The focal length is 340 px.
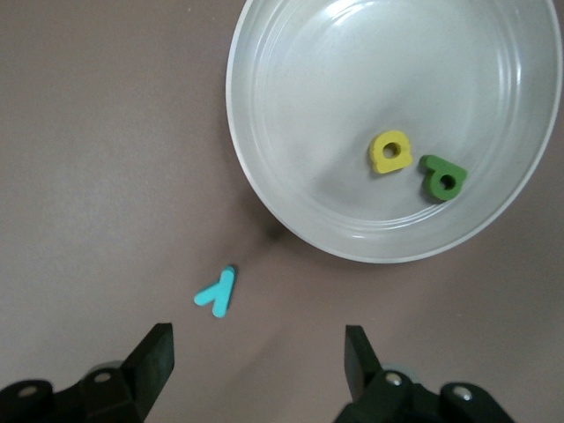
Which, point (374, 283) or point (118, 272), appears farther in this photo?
point (374, 283)

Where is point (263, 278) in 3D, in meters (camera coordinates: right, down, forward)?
(-0.015, 0.046, 0.238)

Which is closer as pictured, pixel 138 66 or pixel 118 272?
pixel 138 66

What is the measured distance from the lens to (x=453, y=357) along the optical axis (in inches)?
10.54

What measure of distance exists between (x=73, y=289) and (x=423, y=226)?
238mm

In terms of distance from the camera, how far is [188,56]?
0.663ft

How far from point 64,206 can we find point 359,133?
193 millimetres

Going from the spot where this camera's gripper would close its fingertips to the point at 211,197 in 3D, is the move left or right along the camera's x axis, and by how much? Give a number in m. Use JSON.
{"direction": "left", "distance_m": 0.037}

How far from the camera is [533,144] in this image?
214 millimetres

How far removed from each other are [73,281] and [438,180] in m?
0.250

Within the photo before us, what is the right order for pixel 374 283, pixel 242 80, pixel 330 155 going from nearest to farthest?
1. pixel 242 80
2. pixel 330 155
3. pixel 374 283

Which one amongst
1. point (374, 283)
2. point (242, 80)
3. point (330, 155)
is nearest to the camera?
point (242, 80)

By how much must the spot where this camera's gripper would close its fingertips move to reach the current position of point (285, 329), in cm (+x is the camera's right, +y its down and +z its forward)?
(1.2, 2.5, 8.4)

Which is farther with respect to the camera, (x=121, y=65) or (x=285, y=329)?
(x=285, y=329)

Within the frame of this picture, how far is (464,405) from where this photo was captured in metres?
0.094

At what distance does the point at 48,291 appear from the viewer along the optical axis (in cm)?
22.5

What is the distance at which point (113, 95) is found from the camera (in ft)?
0.665

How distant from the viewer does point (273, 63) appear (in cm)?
19.7

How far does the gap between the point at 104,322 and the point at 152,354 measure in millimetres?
130

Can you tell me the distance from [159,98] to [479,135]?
20.6 cm

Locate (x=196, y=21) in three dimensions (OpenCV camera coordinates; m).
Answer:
(-0.051, -0.112, 0.198)

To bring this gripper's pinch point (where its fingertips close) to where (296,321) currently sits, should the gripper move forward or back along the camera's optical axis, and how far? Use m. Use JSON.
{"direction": "forward", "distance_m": 0.084}

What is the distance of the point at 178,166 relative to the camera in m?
0.215

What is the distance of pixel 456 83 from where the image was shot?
215mm

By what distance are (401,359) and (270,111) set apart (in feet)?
0.687

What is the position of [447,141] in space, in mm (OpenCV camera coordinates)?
(107, -47, 223)

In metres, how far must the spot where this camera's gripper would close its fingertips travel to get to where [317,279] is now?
0.086
